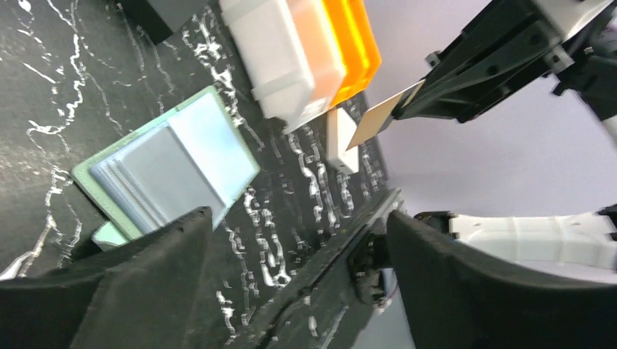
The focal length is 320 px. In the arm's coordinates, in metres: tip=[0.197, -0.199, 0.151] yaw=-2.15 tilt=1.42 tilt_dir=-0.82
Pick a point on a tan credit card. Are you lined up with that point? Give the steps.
Tan credit card: pixel (375, 115)
Going straight down, the gripper lands at: (128, 246)
Gap right in the image ≈ 0.108 m
Gap up in the image ≈ 0.116 m
Image right, in the arm's axes = (cos(yaw), sin(yaw)) = (cos(-2.15), sin(-2.15)) = (-0.547, -0.837)
Image up, in the arm's axes = (-sin(yaw), cos(yaw)) = (0.837, -0.547)
Move = gap right × image right + gap up × image up = 0.108 × (-0.547, -0.837) + 0.116 × (0.837, -0.547) = (0.038, -0.154) m
New position = tip + move = (0.197, -0.199) + (0.038, -0.154) = (0.235, -0.353) m
Length of the move = √(0.038² + (-0.154)²) = 0.159 m
Lined up (within 0.02 m)? 0.159 ≥ 0.02, so no
